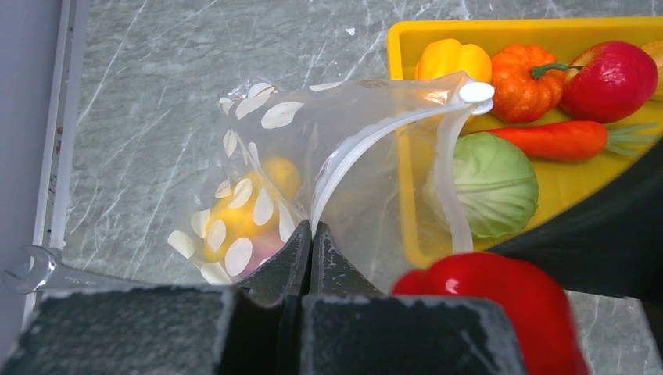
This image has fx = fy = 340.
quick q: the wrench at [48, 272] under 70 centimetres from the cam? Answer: Yes
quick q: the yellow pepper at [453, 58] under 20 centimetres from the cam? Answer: No
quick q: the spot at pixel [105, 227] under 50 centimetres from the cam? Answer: Yes
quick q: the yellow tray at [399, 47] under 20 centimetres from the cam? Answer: No
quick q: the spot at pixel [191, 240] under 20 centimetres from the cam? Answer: No
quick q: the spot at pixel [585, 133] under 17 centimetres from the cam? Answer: No
